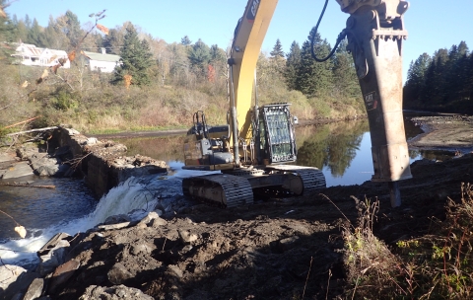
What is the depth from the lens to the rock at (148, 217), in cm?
671.9
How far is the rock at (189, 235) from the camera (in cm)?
480.1
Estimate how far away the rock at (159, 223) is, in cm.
626.6
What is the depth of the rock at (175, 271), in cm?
393.8
